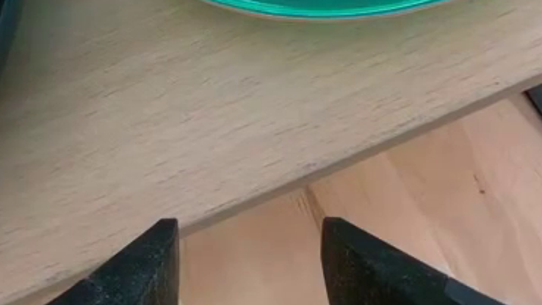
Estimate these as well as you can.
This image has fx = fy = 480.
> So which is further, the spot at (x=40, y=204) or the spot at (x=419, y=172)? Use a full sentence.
Seen from the camera, of the spot at (x=40, y=204) and the spot at (x=419, y=172) the further one is the spot at (x=419, y=172).
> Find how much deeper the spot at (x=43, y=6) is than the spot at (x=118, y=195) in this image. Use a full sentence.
From the camera, the spot at (x=43, y=6) is more distant than the spot at (x=118, y=195) by 0.023 m.
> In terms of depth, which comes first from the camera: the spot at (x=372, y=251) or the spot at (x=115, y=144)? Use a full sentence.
Looking at the spot at (x=372, y=251) and the spot at (x=115, y=144), what sits nearer the lens is the spot at (x=372, y=251).
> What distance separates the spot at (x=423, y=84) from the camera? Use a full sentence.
The distance between the lens and the spot at (x=423, y=84) is 0.134 m.
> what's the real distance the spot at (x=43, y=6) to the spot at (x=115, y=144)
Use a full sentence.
distance from the spot at (x=43, y=6) to the spot at (x=115, y=144) is roughly 0.059 m
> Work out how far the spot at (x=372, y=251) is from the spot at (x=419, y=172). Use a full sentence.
The spot at (x=372, y=251) and the spot at (x=419, y=172) sit about 0.191 m from each other.
